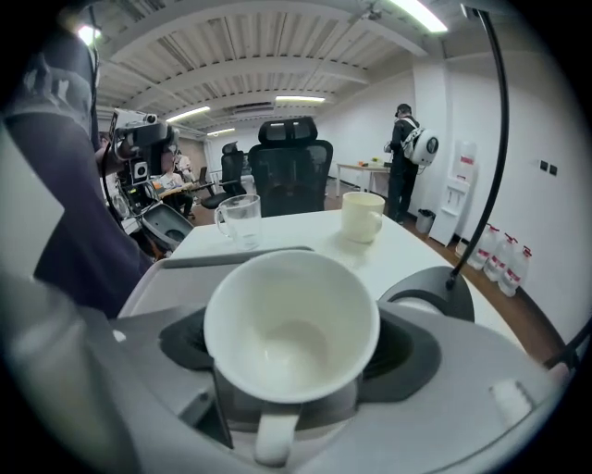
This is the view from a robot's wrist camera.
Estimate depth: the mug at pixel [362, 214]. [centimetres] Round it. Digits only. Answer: 24
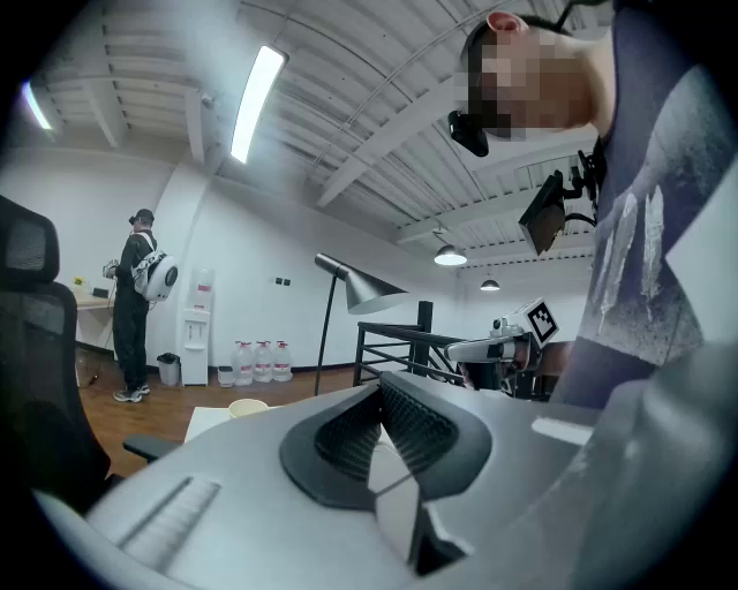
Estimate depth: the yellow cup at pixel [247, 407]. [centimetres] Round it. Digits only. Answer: 29
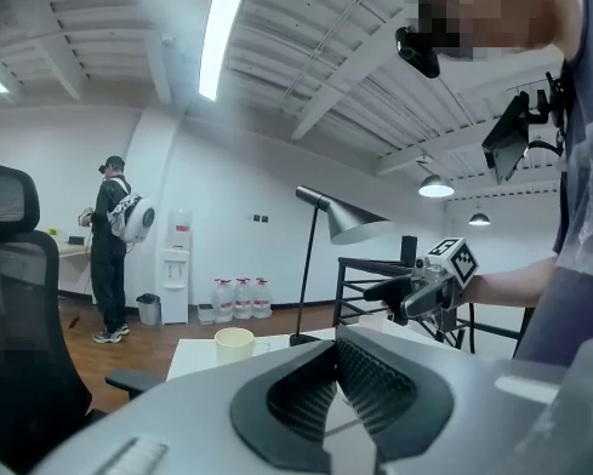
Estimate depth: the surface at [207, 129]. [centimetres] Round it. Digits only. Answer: 225
